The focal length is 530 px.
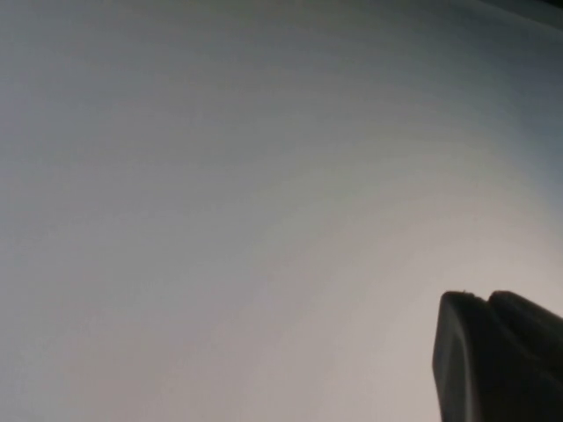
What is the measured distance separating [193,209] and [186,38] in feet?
0.475

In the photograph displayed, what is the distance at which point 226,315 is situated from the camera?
14.59 inches

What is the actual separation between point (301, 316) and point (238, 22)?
0.251 m

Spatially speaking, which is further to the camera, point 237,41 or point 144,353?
point 237,41

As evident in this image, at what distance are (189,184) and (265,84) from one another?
0.376 feet

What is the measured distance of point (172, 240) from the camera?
1.220 feet

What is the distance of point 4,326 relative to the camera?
32.0 cm

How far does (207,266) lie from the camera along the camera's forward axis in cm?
37.6

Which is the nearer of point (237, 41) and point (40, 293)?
point (40, 293)

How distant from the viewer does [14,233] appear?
337mm

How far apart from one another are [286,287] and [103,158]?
158 millimetres

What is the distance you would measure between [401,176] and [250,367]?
0.699 ft

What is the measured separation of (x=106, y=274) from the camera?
0.349 metres

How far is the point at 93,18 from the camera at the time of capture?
1.328ft

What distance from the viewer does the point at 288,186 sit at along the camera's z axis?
421mm

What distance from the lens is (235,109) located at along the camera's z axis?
425 mm

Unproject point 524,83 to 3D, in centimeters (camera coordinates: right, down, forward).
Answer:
(25.7, -14.3, 57.6)

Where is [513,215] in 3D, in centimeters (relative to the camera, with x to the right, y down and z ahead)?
(21.6, -0.1, 50.6)

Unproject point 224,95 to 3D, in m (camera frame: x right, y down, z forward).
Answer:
(-0.046, -0.097, 0.425)

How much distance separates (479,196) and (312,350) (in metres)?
0.226
